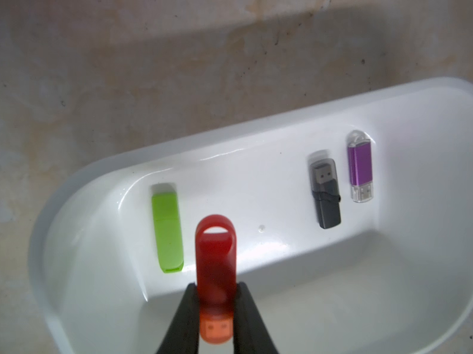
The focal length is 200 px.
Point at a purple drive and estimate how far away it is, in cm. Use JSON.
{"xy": [360, 142], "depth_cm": 15.7}
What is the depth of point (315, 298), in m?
0.176
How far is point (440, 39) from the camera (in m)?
0.157
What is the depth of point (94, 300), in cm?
11.7
